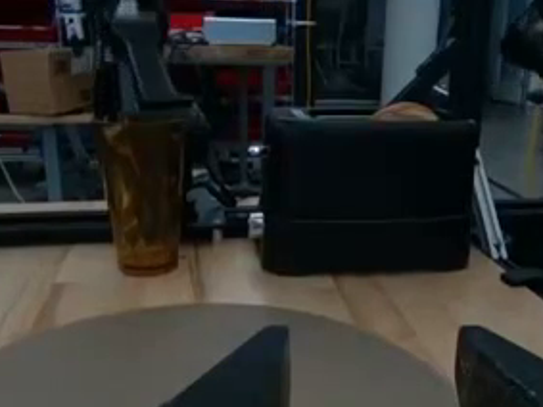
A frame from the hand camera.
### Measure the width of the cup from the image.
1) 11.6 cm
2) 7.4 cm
2

